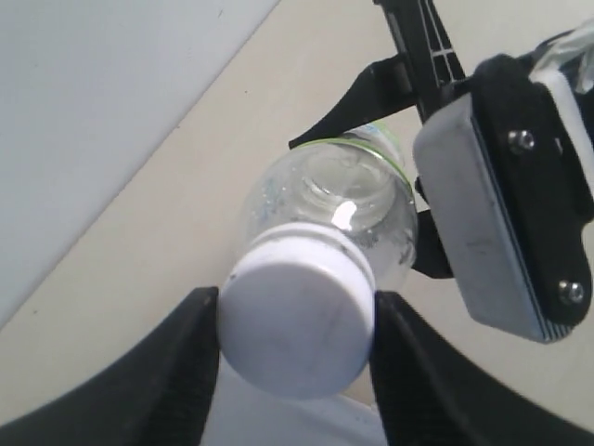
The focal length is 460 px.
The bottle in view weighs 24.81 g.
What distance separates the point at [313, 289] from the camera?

roughly 10 centimeters

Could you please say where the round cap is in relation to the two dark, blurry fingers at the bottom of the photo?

The cap is between the two dark fingers.

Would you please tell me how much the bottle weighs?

24.81 g

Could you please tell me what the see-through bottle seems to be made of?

Clear plastic

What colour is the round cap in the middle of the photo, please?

White

